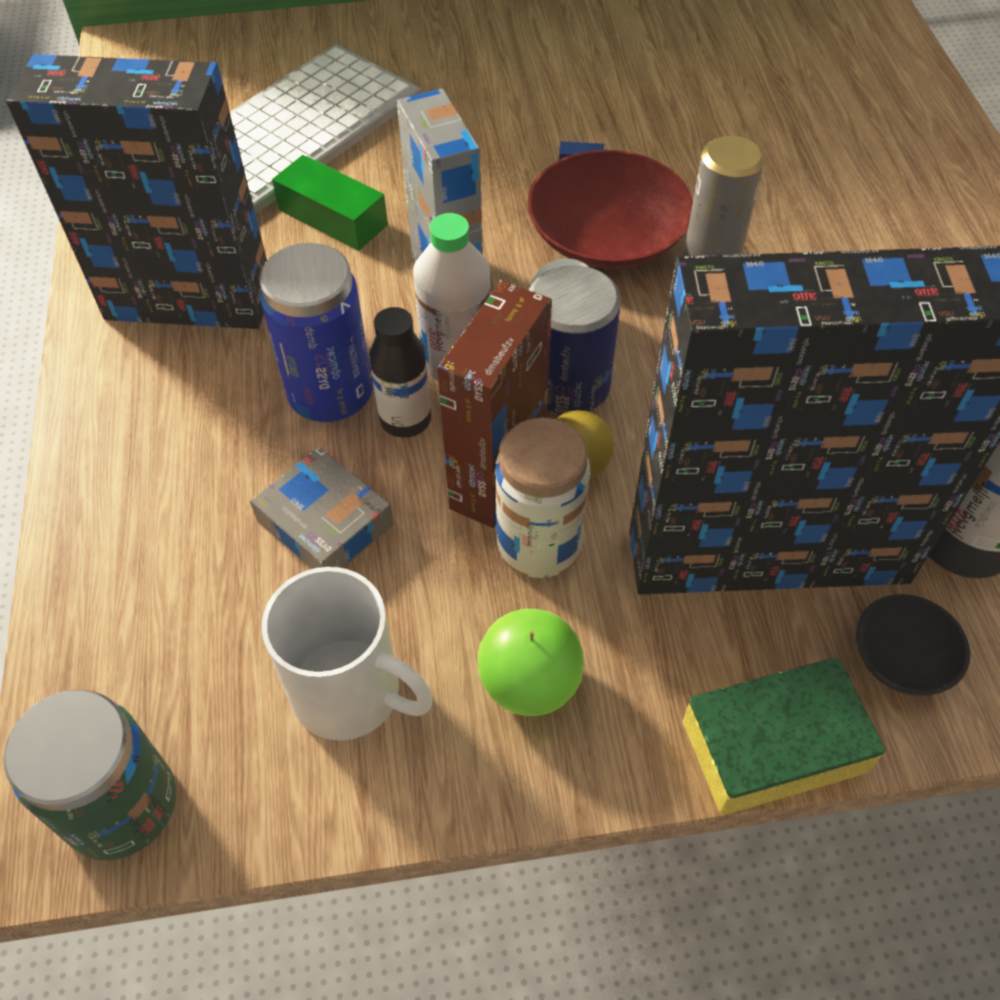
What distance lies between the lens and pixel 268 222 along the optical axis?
1053mm

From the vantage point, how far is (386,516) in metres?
0.833

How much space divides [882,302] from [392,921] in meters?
1.042

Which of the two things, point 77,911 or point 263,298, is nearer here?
point 77,911

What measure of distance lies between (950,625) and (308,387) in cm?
52.5

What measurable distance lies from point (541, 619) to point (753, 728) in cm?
15.9

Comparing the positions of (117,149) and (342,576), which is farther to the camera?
(117,149)

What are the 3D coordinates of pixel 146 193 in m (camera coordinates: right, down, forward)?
(-0.282, -0.245, 0.850)

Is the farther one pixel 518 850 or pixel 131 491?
pixel 131 491

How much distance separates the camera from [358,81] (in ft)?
3.786

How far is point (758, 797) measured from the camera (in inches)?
27.71

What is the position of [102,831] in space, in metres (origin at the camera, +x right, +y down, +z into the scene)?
(-0.245, 0.204, 0.656)

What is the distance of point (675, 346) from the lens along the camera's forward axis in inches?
24.41

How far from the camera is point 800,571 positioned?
0.794 m

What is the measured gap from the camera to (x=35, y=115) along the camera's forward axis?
31.37 inches

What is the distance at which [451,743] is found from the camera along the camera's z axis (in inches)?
29.46

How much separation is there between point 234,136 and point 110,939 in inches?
39.21

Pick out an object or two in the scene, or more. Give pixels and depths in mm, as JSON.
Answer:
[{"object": "bottle", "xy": [448, 287], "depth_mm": 843}, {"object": "box", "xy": [492, 392], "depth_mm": 713}]
